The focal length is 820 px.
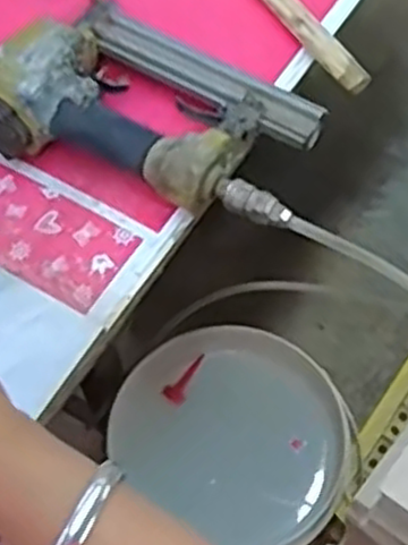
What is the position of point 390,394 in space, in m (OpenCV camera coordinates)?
(0.219, 0.144, 0.951)

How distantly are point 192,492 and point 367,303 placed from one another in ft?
1.51

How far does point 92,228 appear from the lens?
629 millimetres

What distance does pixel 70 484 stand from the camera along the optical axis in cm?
31.8

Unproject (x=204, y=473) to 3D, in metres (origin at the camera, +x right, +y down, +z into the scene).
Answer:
(0.000, 0.246, 0.994)

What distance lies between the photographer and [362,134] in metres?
1.67

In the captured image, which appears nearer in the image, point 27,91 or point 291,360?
point 27,91

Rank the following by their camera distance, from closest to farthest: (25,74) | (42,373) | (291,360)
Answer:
(42,373), (25,74), (291,360)

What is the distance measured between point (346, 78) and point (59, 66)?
222mm

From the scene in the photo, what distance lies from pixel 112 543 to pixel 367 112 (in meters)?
1.46

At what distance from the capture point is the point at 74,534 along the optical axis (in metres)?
0.31

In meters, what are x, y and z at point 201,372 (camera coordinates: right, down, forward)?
(-0.003, 0.116, 0.952)

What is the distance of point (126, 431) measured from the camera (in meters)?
0.94

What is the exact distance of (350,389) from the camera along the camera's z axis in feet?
4.17

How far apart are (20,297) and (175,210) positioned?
5.17 inches

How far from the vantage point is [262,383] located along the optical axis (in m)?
0.97

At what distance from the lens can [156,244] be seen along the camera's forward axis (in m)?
0.62

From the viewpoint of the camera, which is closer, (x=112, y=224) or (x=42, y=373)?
(x=42, y=373)

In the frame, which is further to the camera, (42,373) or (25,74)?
(25,74)

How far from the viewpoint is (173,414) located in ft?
3.15

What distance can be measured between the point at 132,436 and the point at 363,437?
26.6 centimetres

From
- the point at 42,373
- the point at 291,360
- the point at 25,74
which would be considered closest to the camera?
the point at 42,373

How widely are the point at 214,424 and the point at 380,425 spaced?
0.643 feet
